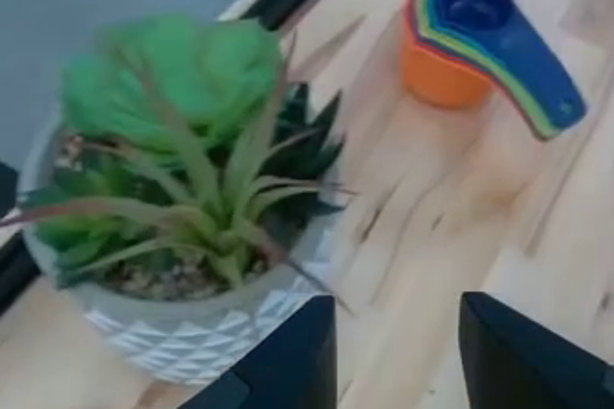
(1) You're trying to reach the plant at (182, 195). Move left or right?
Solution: left
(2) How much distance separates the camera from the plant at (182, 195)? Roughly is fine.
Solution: 8 in
